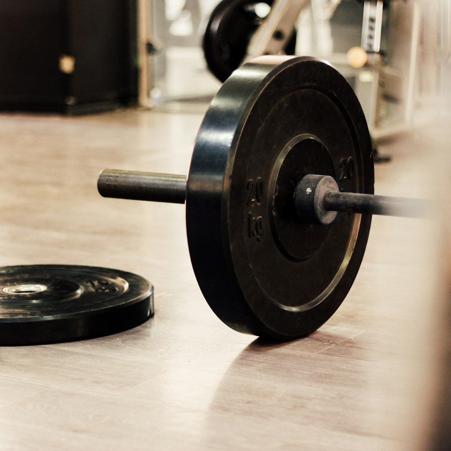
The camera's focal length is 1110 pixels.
Which is nearer in depth, the plate center hole or the surface at x=248, y=257?

The surface at x=248, y=257.

How far away from the viewer does the black weight plate at pixel x=260, y=194 sit?

169 centimetres.

How far does the camera sit from the barbell sleeve end?

187 centimetres.

Could you estimate how far the surface at x=249, y=79 is from the camera?

167 centimetres.

Between the plate center hole at pixel x=24, y=288 and the barbell sleeve end at pixel x=142, y=186, what's the distance?

31 centimetres.

Distance of the surface at x=283, y=315 relative to the black weight plate at pixel x=260, y=194?

21 centimetres.

